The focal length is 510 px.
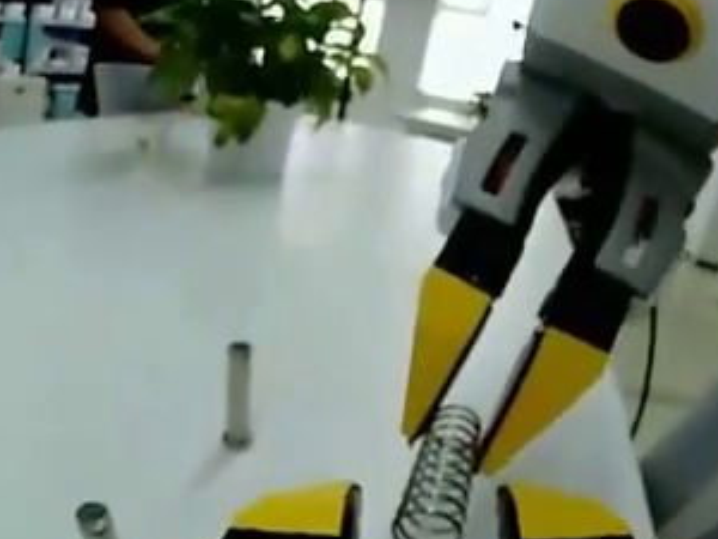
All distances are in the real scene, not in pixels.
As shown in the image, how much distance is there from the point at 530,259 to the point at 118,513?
0.568 m

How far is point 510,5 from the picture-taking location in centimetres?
422.8

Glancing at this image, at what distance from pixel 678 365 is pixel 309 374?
2.341 m

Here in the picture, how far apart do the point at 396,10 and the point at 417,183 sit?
428.1cm

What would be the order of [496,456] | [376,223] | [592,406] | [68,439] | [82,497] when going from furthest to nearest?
[376,223] > [592,406] > [68,439] > [82,497] > [496,456]

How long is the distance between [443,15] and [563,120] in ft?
16.283

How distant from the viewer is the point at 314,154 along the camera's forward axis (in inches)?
44.33

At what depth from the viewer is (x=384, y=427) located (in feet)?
0.932

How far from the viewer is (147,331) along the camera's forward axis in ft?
1.099

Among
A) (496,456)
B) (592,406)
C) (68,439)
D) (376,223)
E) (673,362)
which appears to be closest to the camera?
(496,456)

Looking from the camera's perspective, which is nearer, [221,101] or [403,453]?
[403,453]

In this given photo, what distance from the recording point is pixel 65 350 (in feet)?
0.961

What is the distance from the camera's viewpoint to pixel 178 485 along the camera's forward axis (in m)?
0.216

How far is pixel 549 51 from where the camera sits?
0.483ft

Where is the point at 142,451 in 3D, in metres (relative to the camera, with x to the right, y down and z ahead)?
(-0.112, 0.091, 0.230)

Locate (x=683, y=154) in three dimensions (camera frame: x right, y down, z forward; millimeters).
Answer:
(111, -40, 146)

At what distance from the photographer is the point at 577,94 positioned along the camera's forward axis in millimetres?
156

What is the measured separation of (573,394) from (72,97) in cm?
512.4

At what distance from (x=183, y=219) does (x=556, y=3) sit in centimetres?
51.6

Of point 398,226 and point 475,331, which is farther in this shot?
point 398,226

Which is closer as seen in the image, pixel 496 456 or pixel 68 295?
pixel 496 456

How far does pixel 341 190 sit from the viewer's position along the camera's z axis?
2.760 ft

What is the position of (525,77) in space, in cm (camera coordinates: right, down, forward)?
(5.7, -6.7, 16.2)
